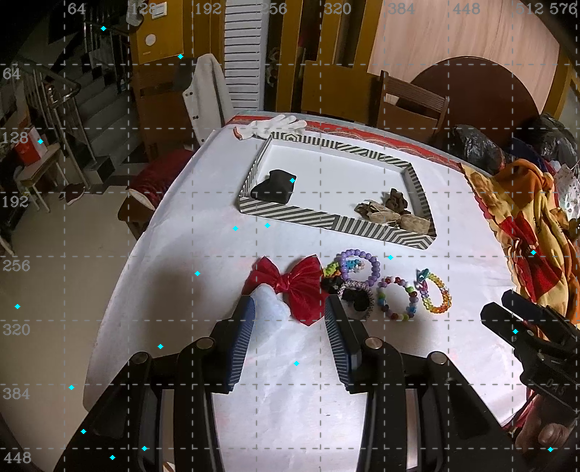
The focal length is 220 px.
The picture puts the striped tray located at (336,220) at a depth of 32cm.
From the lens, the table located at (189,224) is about 33cm away.
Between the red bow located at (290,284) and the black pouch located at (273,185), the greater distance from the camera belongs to the black pouch.
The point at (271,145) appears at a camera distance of 47cm.
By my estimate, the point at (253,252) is 31cm from the camera.
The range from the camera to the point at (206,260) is 30cm.
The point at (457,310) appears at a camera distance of 28cm.
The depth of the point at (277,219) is 35cm.
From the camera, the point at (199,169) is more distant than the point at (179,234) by 9cm.
